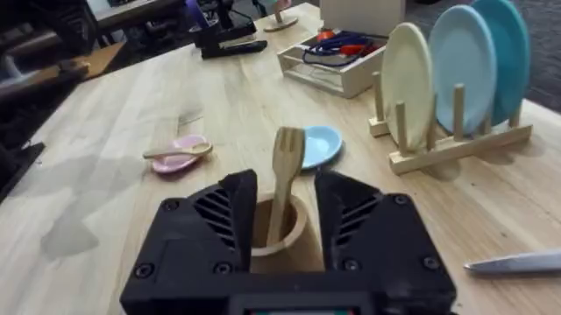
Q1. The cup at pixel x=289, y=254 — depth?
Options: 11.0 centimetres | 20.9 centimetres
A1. 20.9 centimetres

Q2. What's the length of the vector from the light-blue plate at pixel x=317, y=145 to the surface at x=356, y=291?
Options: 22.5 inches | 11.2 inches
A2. 11.2 inches

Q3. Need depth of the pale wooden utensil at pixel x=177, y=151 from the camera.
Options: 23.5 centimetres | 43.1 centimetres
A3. 43.1 centimetres

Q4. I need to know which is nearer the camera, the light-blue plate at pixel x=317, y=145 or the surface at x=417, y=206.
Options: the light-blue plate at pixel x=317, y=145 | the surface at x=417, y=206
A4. the surface at x=417, y=206

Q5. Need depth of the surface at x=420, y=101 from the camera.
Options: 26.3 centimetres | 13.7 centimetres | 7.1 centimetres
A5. 26.3 centimetres

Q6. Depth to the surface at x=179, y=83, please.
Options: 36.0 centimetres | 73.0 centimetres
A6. 73.0 centimetres

